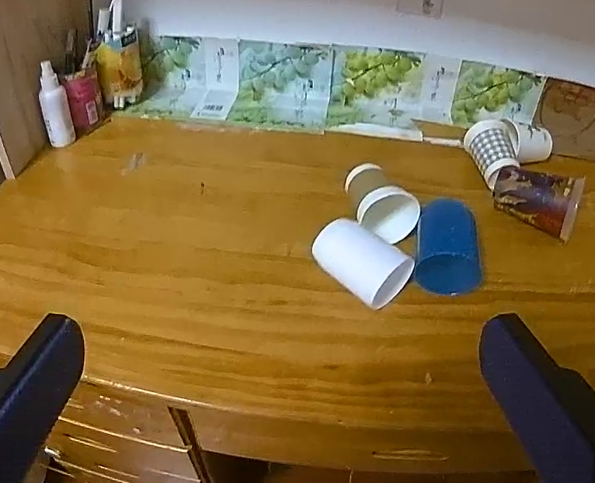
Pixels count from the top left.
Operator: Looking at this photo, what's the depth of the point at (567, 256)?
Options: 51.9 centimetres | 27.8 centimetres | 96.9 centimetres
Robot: 51.9 centimetres
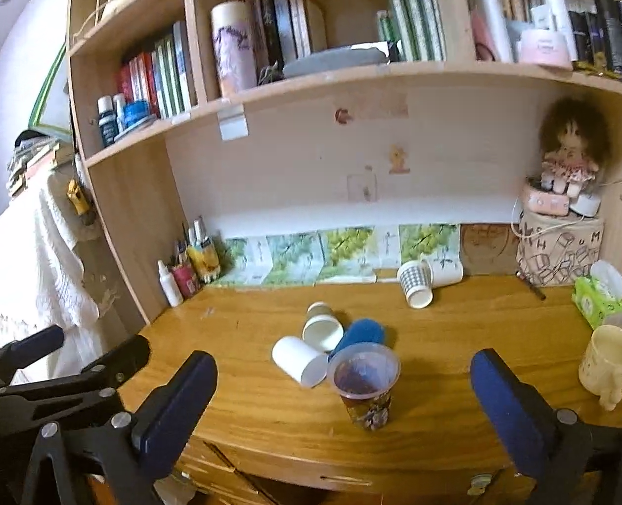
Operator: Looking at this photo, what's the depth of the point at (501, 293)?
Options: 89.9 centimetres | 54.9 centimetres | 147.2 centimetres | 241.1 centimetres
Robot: 54.9 centimetres
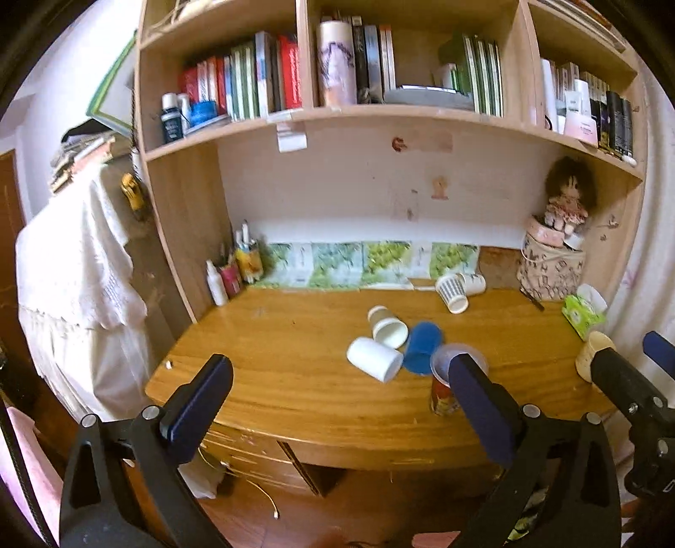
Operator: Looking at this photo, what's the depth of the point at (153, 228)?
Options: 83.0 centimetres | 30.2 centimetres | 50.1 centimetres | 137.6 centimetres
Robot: 50.1 centimetres
